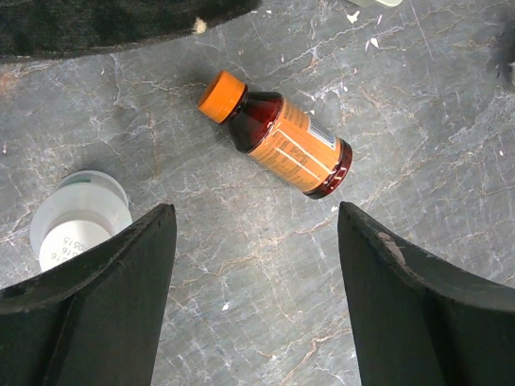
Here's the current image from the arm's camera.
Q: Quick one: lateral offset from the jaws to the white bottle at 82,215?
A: Left 71 millimeters
